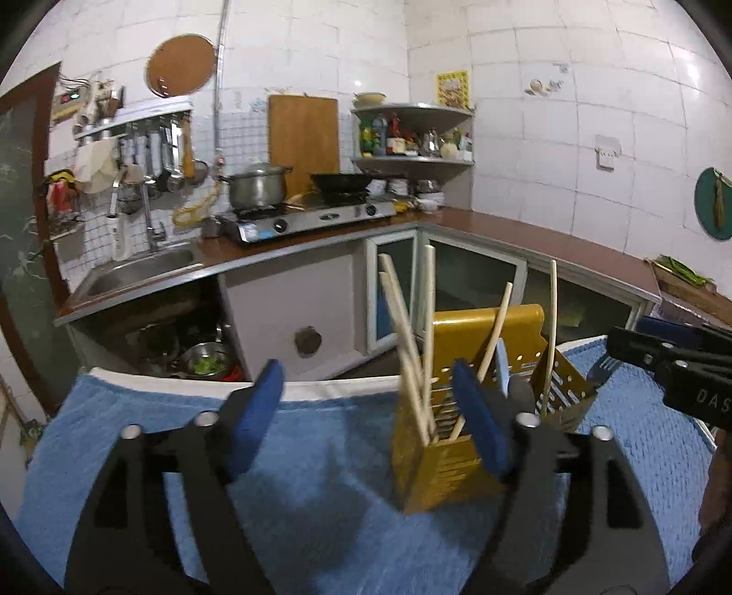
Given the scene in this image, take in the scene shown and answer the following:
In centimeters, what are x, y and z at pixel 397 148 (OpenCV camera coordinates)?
(18.5, -82.6, 147.6)

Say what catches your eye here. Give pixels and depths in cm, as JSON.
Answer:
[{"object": "blue towel", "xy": [311, 458], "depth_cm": 25.3}, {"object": "yellow utensil holder", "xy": [439, 467], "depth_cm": 15.3}, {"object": "light blue spoon", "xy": [502, 364], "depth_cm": 19.3}]

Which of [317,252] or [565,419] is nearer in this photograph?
[565,419]

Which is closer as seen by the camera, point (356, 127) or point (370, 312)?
point (370, 312)

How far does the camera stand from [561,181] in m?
1.141

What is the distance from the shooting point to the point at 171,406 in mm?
288

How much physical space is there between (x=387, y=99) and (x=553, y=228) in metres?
1.340

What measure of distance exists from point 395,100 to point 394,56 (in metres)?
0.377

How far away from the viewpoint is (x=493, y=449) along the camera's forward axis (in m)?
0.066

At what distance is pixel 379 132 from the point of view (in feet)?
4.910

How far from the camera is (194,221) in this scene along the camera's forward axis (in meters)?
1.124

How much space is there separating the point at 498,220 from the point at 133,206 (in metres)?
1.816

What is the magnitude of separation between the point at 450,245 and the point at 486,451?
1.195 m

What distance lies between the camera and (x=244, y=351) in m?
0.989

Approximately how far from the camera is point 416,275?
1.389 meters

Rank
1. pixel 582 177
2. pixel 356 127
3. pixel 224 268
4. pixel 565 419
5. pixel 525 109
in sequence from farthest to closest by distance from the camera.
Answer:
pixel 356 127, pixel 525 109, pixel 582 177, pixel 224 268, pixel 565 419

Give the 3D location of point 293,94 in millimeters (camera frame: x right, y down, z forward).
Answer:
(-390, -1067, 1222)

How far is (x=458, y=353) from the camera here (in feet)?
0.673
